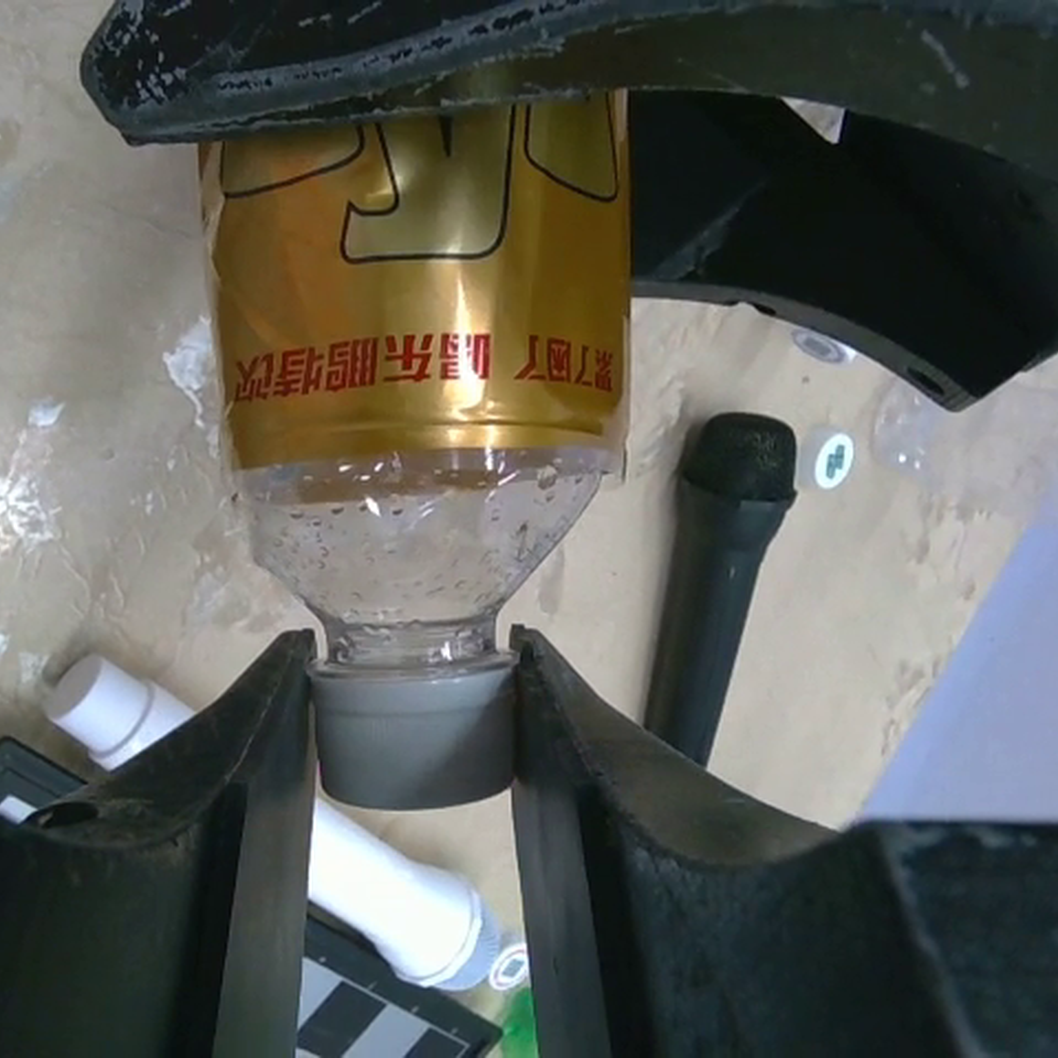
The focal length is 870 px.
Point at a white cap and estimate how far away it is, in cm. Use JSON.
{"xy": [100, 704], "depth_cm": 27.3}
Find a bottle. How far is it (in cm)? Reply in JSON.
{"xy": [422, 274], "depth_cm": 10.1}
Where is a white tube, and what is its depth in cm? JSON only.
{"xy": [433, 926], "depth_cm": 36.1}
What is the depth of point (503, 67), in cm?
8.8
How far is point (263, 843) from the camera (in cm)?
9.0
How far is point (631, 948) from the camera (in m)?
0.060
